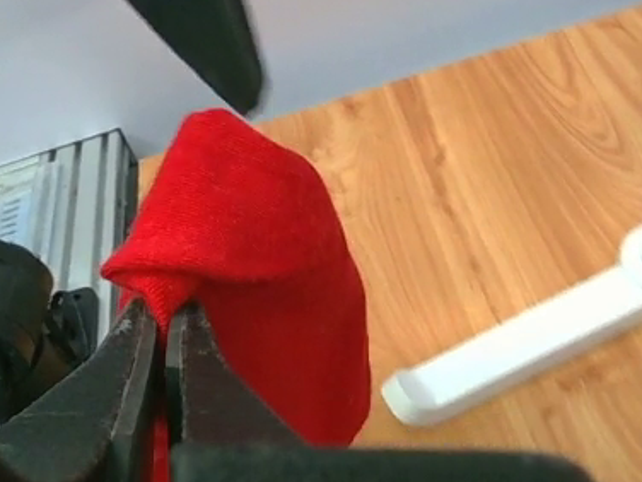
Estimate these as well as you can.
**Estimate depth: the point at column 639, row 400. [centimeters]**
43.8 cm.

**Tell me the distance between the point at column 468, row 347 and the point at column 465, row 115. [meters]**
0.235 m.

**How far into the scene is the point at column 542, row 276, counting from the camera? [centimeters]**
50.5 cm.

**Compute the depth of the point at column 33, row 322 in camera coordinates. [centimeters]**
43.0 cm.

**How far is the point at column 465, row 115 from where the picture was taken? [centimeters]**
62.2 cm.

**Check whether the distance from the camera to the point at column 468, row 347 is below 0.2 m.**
No.

